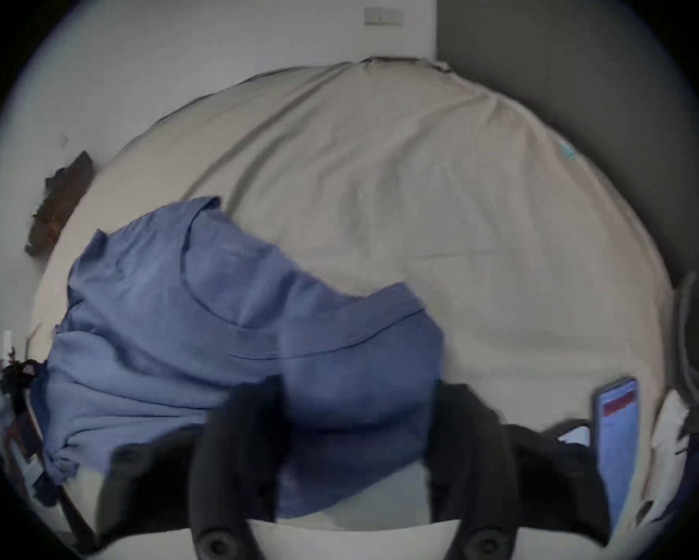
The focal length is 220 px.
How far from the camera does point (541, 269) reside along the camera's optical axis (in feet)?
0.39

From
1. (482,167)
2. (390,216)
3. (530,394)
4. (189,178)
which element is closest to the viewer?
(530,394)

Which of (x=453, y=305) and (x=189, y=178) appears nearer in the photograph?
(x=453, y=305)

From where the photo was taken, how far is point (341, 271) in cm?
13.1

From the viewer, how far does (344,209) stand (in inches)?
6.12

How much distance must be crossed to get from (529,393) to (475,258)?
8.9 centimetres

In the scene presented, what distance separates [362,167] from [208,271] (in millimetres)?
149

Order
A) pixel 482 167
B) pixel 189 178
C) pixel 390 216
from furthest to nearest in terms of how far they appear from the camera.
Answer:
pixel 189 178 → pixel 482 167 → pixel 390 216

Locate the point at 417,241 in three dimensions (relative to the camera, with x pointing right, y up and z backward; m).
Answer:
(0.043, 0.025, -0.137)

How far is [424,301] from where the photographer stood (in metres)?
0.12

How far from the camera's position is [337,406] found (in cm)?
8.1

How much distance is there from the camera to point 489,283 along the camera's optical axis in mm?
118

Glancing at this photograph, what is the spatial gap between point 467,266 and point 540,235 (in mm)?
84

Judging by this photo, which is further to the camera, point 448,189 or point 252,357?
point 448,189

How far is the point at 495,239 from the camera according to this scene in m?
0.13

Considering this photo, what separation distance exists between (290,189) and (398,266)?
11.3 cm

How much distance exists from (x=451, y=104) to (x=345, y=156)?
257 mm

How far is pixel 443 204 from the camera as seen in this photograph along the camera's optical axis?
0.15 metres

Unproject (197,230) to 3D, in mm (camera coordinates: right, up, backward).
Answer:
(-128, 43, -155)

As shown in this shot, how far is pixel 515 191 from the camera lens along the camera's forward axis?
156 mm

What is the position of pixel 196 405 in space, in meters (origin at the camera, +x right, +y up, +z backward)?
(-0.088, -0.071, -0.093)

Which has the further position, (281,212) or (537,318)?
(281,212)

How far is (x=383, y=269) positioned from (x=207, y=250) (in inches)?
4.79
